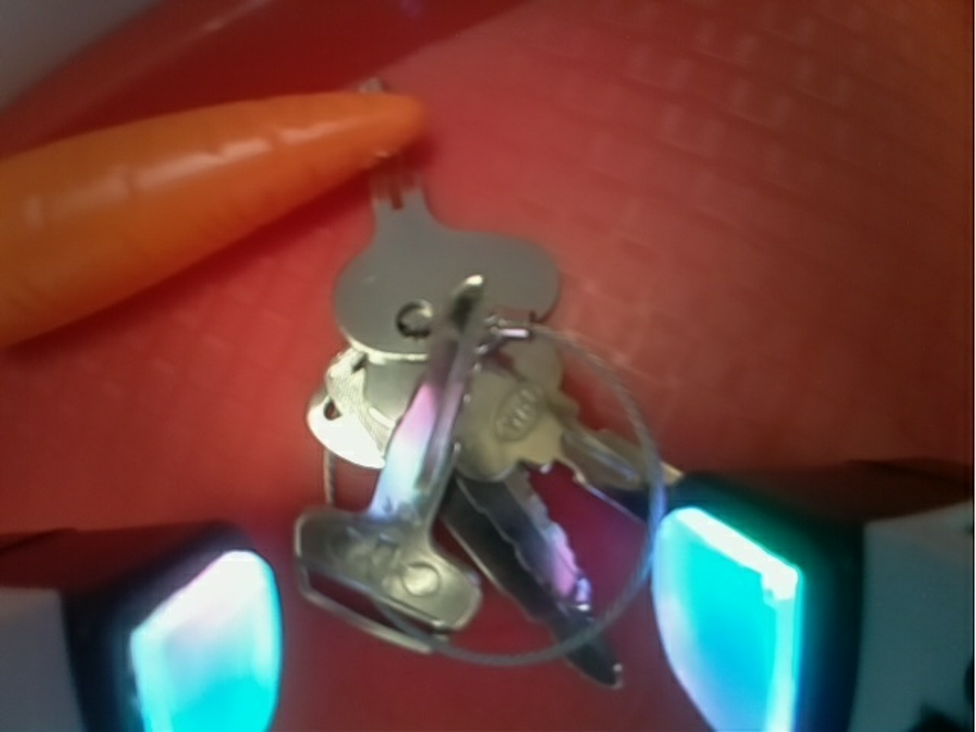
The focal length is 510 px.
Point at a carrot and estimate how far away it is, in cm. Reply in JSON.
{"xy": [168, 180], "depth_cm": 6.8}
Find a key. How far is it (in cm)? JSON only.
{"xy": [435, 298], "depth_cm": 7.7}
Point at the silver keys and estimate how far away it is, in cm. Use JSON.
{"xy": [458, 456], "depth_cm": 7.4}
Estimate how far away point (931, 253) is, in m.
0.07
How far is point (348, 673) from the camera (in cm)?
7.8
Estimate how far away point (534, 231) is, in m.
0.08
